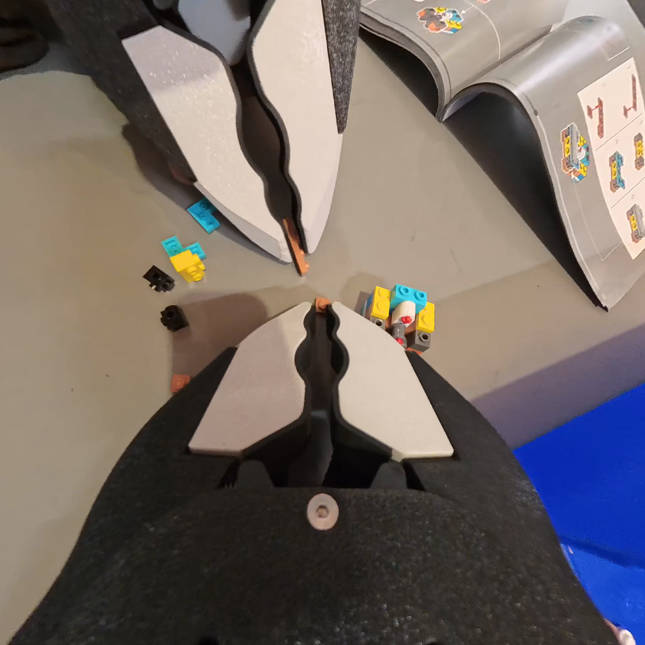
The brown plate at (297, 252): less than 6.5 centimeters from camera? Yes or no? no
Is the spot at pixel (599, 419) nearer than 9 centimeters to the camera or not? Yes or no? no
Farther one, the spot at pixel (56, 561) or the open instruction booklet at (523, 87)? the open instruction booklet at (523, 87)
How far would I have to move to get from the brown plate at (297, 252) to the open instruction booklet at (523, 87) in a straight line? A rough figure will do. around 16 centimeters
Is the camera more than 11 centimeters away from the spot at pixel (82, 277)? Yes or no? yes
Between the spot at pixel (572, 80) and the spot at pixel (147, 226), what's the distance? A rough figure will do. around 26 centimeters
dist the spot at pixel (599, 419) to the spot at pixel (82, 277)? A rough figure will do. around 28 centimeters
